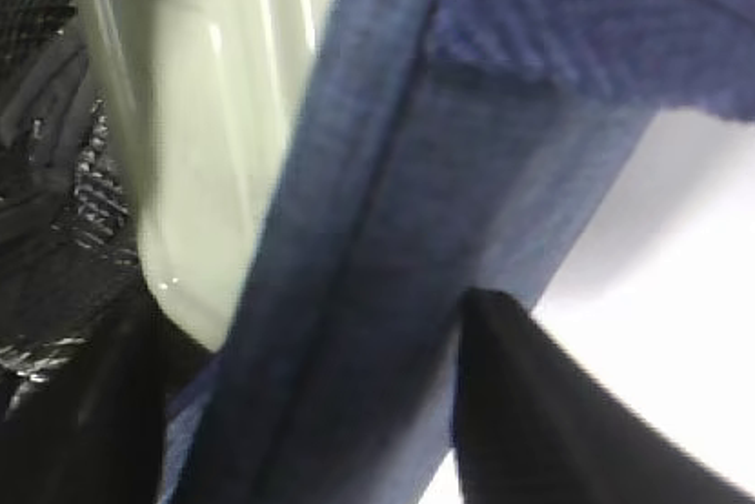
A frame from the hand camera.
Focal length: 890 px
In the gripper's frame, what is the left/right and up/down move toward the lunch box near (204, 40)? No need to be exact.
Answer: left 2 centimetres, then up 3 centimetres
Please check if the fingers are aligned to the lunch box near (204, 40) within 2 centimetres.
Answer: no
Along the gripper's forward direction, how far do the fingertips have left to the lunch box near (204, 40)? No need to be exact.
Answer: ~6 centimetres
